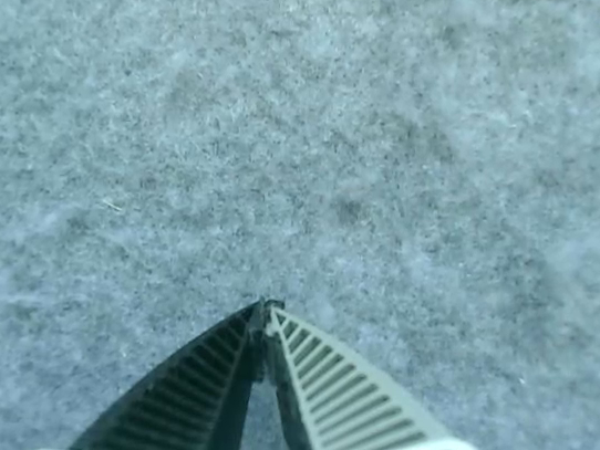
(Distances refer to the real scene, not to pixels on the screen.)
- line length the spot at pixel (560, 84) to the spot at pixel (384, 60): 1.9 in
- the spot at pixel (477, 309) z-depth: 5.3 in
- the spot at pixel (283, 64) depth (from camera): 5.7 in
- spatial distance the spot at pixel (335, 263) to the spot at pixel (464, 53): 2.8 in
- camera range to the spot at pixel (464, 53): 5.7 in
